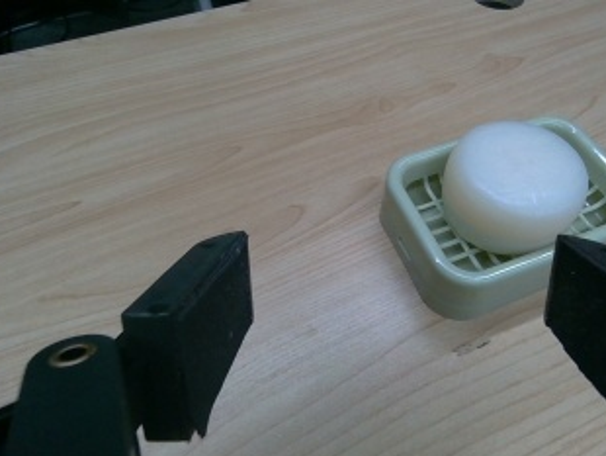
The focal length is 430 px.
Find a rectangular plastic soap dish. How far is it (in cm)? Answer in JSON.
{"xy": [468, 278], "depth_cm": 18.6}
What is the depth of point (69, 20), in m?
1.389
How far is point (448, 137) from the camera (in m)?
0.282
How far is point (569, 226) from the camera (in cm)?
19.5
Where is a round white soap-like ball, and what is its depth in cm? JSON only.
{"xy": [515, 182], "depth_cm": 19.2}
